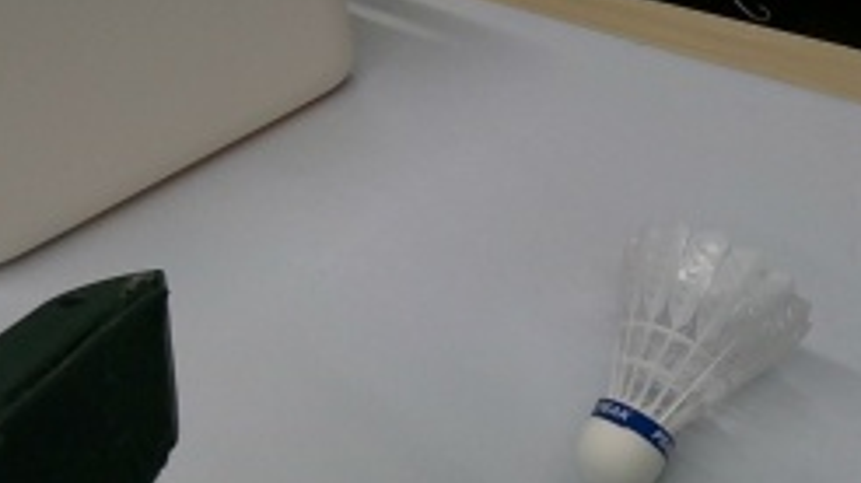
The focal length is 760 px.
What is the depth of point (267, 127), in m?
0.42
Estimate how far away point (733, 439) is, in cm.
23.7
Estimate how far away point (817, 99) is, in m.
0.38
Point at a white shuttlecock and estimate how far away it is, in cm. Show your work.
Pixel: (712, 306)
Opposite edges: (591, 413), (754, 254)
Span in the image = √((754 − 591)² + (413 − 254)²) = 228 px
Real span ≈ 6.6 cm
Depth = focal length × real span ÷ span in the image = 760 × 6.6 ÷ 228 = 22.0 cm
